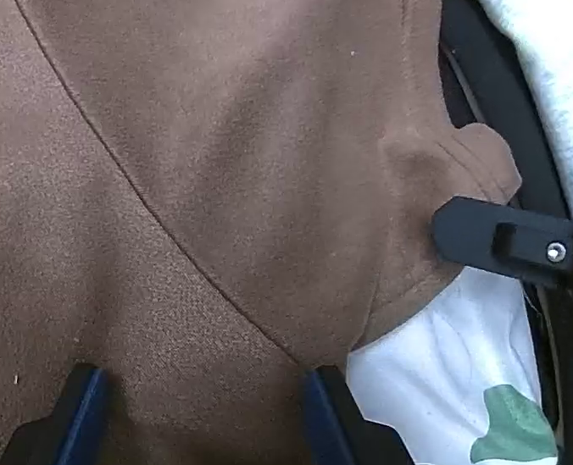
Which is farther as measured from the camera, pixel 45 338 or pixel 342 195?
pixel 342 195

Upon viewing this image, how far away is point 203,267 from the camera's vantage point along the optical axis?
143mm

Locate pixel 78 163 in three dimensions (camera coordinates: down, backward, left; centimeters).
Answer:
(-1.9, -13.4, 5.7)

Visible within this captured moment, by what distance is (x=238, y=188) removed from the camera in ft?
0.51

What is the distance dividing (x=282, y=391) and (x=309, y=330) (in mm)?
20

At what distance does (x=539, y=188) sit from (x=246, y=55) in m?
0.14

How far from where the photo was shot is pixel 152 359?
5.04 inches

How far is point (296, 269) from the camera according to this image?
6.17 inches

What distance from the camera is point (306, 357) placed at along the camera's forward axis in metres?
0.15

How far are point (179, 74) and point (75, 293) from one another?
0.08m

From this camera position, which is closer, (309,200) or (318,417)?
(318,417)

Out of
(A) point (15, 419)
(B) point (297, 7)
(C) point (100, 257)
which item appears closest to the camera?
(A) point (15, 419)

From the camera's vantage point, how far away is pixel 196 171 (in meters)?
0.15

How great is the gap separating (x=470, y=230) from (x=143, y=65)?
0.11 meters

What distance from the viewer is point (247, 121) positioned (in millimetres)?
164

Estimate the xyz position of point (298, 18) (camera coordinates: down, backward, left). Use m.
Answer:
(-0.080, -0.184, -0.007)

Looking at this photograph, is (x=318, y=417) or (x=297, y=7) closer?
(x=318, y=417)

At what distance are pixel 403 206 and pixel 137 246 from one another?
9.5cm

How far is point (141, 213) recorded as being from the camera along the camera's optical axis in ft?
0.46

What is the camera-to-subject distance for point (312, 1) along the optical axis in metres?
0.19

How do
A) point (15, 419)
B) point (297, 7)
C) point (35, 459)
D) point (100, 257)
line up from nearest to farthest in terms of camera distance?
point (35, 459) < point (15, 419) < point (100, 257) < point (297, 7)

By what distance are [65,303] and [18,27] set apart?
0.09 meters

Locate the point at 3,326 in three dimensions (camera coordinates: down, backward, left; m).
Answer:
(0.023, -0.110, 0.067)
